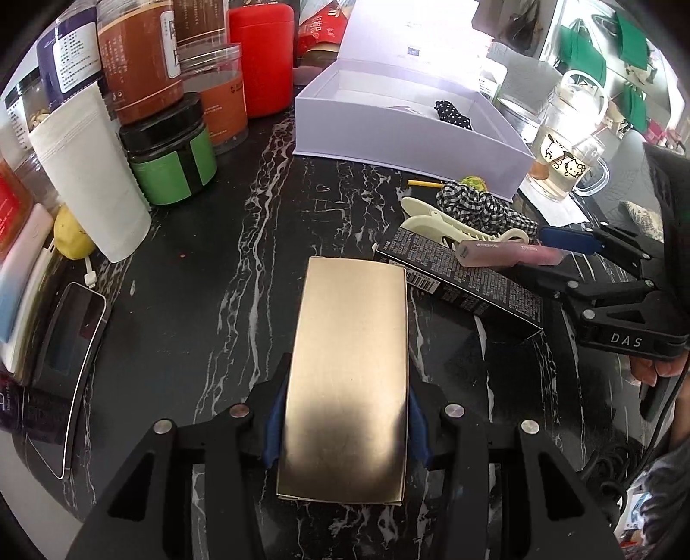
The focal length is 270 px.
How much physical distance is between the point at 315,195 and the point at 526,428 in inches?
7.57

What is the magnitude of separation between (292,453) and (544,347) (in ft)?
0.566

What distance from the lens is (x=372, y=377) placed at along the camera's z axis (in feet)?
0.300

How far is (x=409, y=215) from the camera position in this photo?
18.1 centimetres

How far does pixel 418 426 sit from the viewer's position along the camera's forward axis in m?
0.075

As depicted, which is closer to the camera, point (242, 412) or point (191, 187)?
point (242, 412)

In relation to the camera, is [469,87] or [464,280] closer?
[464,280]

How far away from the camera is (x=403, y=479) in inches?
2.88

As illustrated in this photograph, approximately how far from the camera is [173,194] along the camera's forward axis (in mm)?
166

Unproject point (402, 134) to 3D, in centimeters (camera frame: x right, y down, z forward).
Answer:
(4.8, -13.1, 18.8)

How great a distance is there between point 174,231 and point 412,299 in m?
0.175

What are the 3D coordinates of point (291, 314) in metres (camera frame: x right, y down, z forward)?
(-0.028, 0.013, 0.143)

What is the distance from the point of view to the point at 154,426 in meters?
0.061

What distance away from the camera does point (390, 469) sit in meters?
0.075

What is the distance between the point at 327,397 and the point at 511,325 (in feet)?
0.405

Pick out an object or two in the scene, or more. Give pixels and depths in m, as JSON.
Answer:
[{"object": "black carton", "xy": [457, 280], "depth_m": 0.140}, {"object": "black marble table", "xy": [207, 302], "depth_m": 0.141}, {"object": "gold box", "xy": [349, 366], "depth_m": 0.093}, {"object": "jars", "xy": [168, 160], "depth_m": 0.142}]

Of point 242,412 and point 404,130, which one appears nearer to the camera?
point 242,412

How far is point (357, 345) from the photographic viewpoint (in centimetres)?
9.8
